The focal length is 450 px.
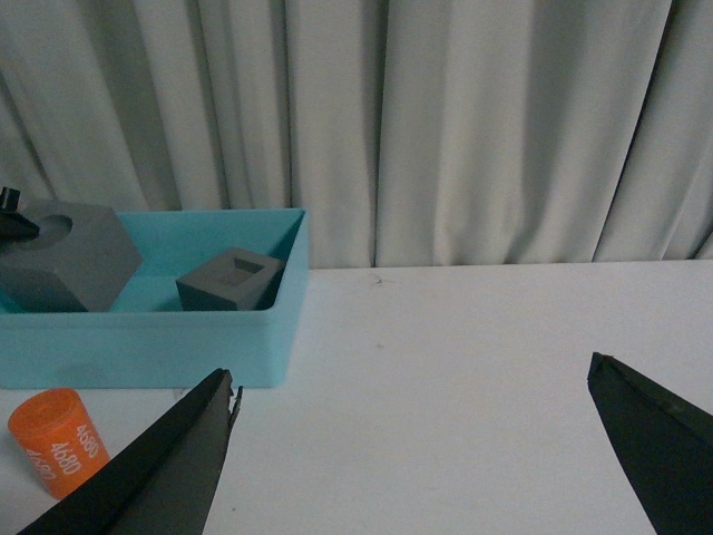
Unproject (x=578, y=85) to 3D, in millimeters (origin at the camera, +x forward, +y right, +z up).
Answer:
(501, 253, 214)

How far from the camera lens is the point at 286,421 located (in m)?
0.41

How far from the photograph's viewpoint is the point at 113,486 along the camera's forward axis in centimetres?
6.6

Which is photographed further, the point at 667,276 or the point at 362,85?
the point at 667,276

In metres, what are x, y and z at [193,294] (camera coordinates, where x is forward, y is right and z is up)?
(0.470, -0.174, -0.023)

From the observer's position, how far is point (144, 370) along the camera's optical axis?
1.430 ft

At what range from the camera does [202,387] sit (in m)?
0.09

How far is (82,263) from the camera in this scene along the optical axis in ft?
1.48

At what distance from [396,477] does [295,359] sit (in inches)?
6.94

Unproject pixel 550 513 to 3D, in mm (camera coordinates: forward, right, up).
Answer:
(334, 147, -183)

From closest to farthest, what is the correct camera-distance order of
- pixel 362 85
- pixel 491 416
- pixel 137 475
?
pixel 137 475
pixel 491 416
pixel 362 85

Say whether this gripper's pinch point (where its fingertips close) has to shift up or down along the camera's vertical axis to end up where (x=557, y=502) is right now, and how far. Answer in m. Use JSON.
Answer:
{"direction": "down", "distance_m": 0.155}

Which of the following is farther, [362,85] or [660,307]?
[660,307]

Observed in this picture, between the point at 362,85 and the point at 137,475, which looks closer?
the point at 137,475

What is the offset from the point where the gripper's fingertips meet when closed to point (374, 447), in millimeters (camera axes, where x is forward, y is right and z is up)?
(288, 8, -131)

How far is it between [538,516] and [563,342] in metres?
0.22

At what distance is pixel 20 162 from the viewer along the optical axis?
0.57 meters

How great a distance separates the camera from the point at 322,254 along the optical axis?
0.64 meters

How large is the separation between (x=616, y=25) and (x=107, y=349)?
0.61 m

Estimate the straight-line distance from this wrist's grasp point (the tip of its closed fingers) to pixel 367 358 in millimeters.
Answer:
394

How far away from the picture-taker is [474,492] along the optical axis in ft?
1.15

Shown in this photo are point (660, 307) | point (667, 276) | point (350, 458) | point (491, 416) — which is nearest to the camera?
point (350, 458)

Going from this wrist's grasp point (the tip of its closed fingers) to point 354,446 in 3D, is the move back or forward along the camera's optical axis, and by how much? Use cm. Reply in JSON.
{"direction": "forward", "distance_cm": 29.0}

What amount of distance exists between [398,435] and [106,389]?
0.992 ft

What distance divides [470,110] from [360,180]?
0.521 feet

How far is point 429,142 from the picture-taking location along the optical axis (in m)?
0.54

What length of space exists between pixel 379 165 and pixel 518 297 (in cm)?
25.0
